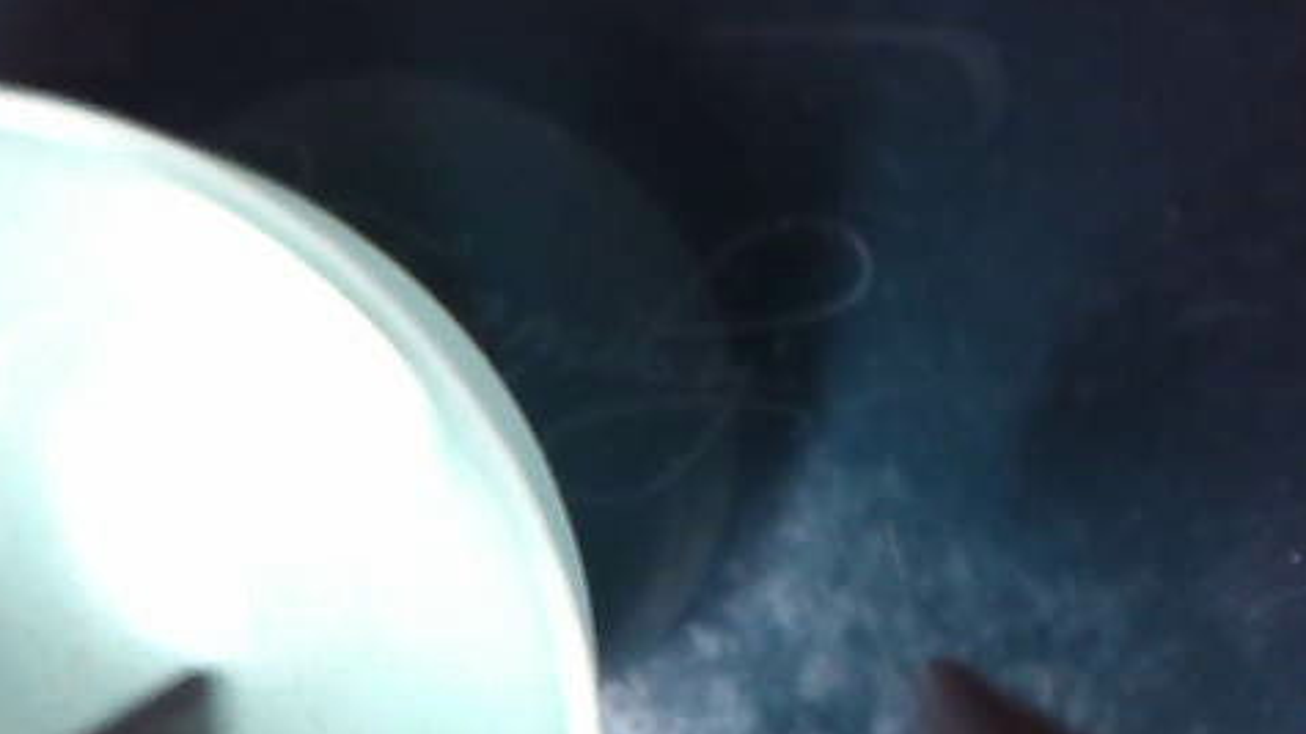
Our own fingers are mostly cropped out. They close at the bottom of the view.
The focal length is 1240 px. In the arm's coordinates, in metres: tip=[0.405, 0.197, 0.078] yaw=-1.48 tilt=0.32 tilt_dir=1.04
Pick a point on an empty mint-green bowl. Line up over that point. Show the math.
Empty mint-green bowl: at (81, 578)
Where the gripper would land: (579, 704)
Error right in the picture: about -0.072 m
Error up in the picture: about -0.001 m
Picture right, in the arm's axes = (cos(yaw), sin(yaw)) = (cos(-1.48), sin(-1.48)) = (0.091, -0.996)
Picture up, in the arm's axes = (-sin(yaw), cos(yaw)) = (0.996, 0.091)
Move = error right * picture right + error up * picture up = -0.072 * (0.091, -0.996) + (-0.001) * (0.996, 0.091) = (-0.008, 0.072) m
Target = tip + move = (0.405, 0.197) + (-0.008, 0.072) = (0.397, 0.269) m
Distance to move = sqrt((-0.008)^2 + 0.072^2) = 0.072 m
Already lined up (within 0.02 m)? 0.072 >= 0.02, so no
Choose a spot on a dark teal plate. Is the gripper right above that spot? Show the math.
Dark teal plate: at (136, 548)
Where the gripper would land: (579, 704)
Error right in the picture: about -0.066 m
Error up in the picture: about 0.003 m
Picture right, in the arm's axes = (cos(yaw), sin(yaw)) = (cos(-1.48), sin(-1.48)) = (0.091, -0.996)
Picture up, in the arm's axes = (-sin(yaw), cos(yaw)) = (0.996, 0.091)
Move = error right * picture right + error up * picture up = -0.066 * (0.091, -0.996) + 0.003 * (0.996, 0.091) = (-0.003, 0.066) m
Target = tip + move = (0.405, 0.197) + (-0.003, 0.066) = (0.402, 0.263) m
Distance to move = sqrt((-0.003)^2 + 0.066^2) = 0.066 m
Lined up (within 0.02 m)? 0.066 >= 0.02, so no
